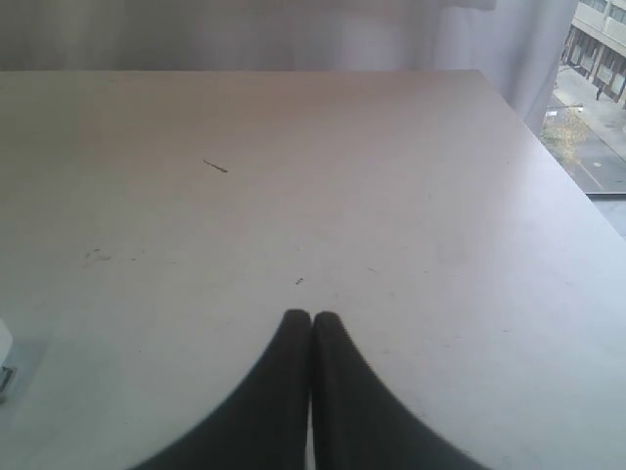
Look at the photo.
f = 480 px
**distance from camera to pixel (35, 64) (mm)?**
704mm.

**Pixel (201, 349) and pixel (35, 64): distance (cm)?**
60.8cm.

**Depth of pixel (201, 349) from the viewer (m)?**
0.291m.

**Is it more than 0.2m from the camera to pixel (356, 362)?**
No.

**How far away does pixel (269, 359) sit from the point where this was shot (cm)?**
9.2cm.

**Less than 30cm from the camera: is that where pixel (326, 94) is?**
No.

